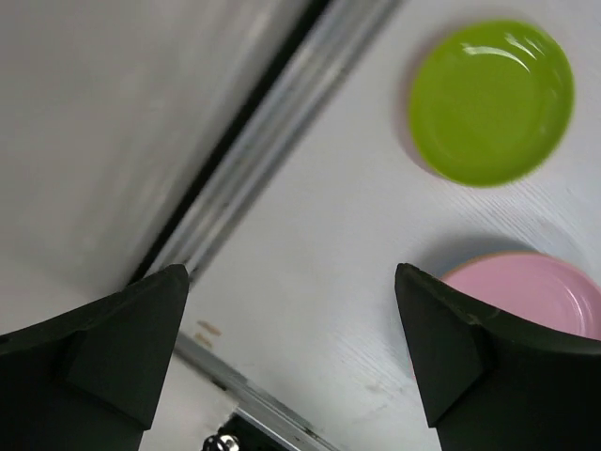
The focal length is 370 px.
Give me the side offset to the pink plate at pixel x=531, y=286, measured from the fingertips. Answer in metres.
right by 0.244
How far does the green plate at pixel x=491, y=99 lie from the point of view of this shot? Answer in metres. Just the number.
0.354
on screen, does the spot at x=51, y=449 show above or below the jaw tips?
below
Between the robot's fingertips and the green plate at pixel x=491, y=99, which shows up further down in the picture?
the robot's fingertips
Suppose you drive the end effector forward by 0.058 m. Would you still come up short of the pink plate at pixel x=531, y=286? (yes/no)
yes
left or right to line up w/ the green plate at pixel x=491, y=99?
right
